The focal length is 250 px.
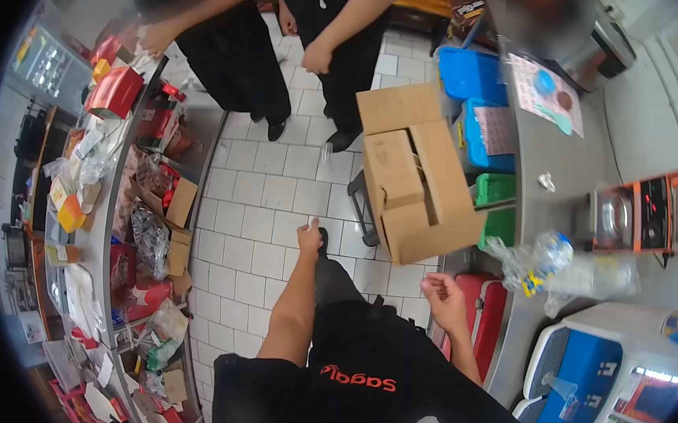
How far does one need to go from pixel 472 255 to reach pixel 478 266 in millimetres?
78

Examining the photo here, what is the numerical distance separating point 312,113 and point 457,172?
1084 mm

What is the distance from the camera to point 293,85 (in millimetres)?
1484

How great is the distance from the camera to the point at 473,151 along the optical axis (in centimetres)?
94.7

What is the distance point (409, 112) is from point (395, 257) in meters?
0.425

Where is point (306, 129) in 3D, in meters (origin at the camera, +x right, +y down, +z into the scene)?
(-0.209, -0.510, 1.460)

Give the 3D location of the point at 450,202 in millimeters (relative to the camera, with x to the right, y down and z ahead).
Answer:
(317, -25, 652)

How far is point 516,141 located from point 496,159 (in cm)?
45.3

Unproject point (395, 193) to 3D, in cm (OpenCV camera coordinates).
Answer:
(15.5, -4.9, 65.9)

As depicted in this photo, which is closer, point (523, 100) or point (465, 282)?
point (523, 100)

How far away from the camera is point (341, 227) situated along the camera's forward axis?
4.557 ft

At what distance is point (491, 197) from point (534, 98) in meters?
0.494

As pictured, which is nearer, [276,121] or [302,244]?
[302,244]

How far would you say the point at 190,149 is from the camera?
130.3 cm

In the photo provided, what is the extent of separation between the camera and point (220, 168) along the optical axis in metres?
1.489

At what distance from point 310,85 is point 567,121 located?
4.824 feet

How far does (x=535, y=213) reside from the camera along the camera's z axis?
522 millimetres

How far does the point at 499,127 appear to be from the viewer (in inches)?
37.37

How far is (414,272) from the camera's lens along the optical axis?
1.323 m

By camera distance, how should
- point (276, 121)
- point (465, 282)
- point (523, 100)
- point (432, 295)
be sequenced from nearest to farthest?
point (432, 295) < point (523, 100) < point (465, 282) < point (276, 121)

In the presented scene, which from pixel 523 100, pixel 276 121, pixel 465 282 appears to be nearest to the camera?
pixel 523 100

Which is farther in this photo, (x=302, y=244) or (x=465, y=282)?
(x=465, y=282)

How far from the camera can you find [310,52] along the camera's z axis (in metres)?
0.579
